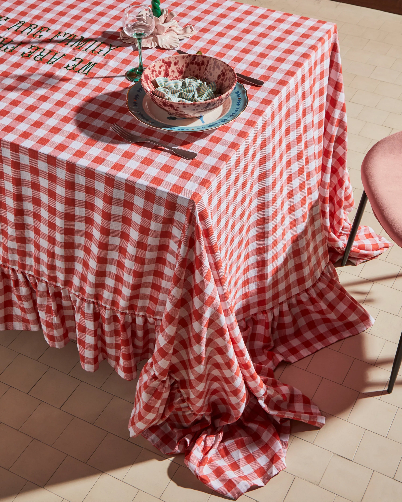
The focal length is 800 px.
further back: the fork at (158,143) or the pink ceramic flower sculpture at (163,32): the pink ceramic flower sculpture
